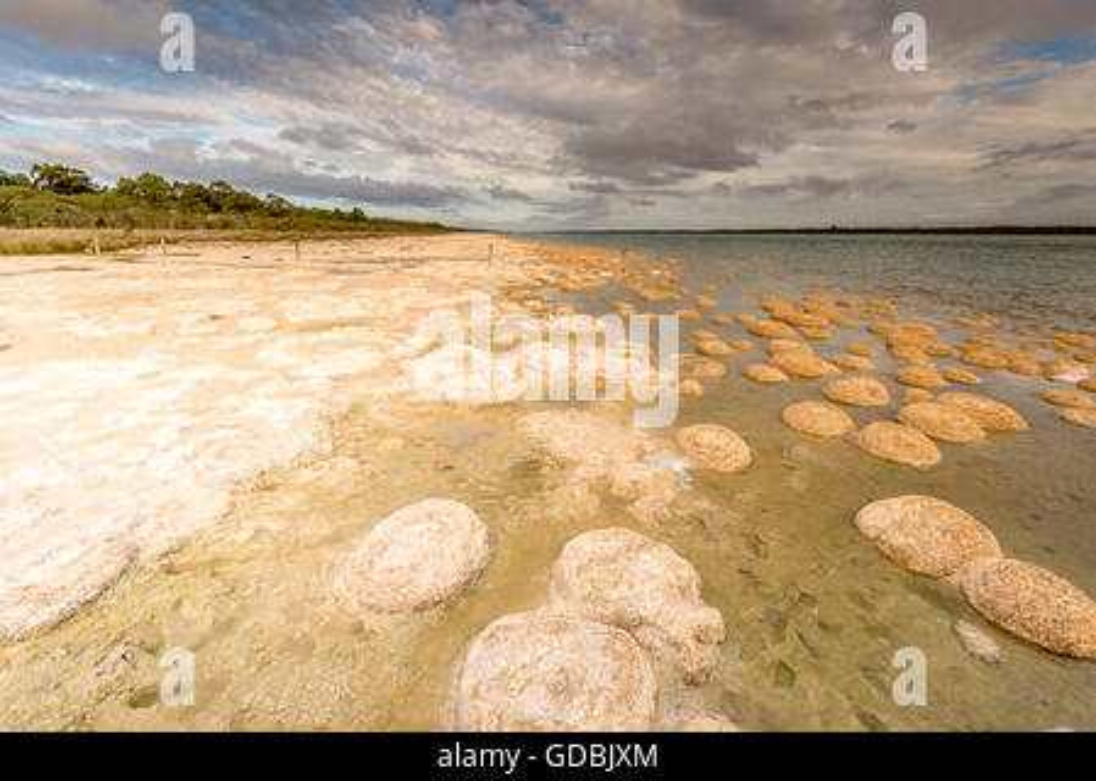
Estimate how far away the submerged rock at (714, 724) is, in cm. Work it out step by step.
Opposite edges: (680, 727), (741, 729)
True size ≈ 37.4 cm
Apparent size = √((741 − 680)² + (729 − 727)²) = 61 px
Focal length ≈ 400 px
Depth = focal length × true size / apparent size = 400 × 37.4 / 61 = 245.2 cm
